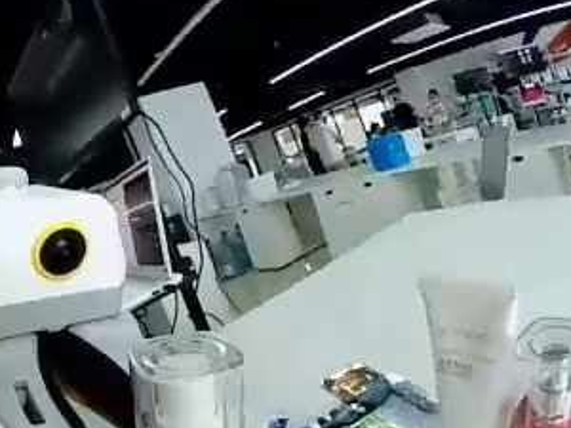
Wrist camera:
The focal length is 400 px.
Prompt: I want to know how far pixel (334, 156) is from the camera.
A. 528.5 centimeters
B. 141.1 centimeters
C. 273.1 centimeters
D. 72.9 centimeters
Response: A. 528.5 centimeters

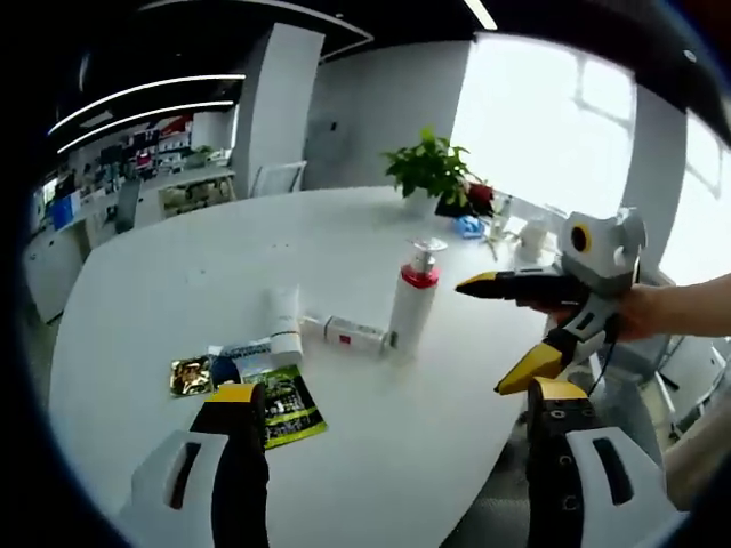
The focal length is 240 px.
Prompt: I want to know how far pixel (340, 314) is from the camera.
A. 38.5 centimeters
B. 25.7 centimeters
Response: A. 38.5 centimeters

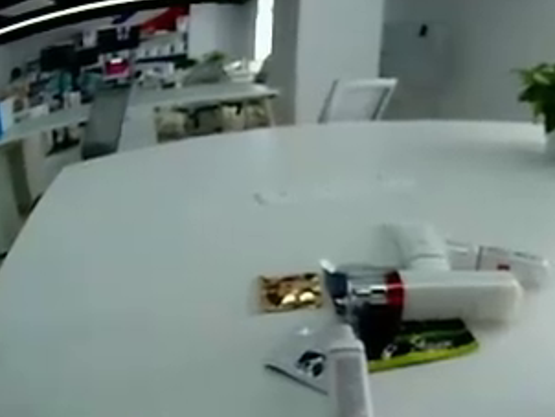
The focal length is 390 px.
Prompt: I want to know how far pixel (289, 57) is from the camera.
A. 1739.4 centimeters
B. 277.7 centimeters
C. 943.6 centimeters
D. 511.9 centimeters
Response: B. 277.7 centimeters

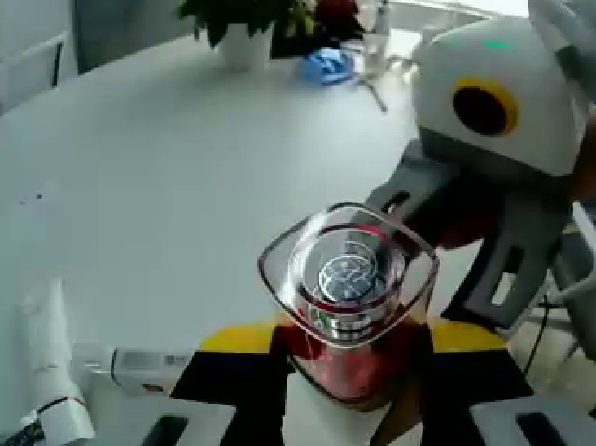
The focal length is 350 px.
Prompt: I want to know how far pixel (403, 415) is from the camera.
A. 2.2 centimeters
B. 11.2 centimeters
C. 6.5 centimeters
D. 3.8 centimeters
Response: B. 11.2 centimeters

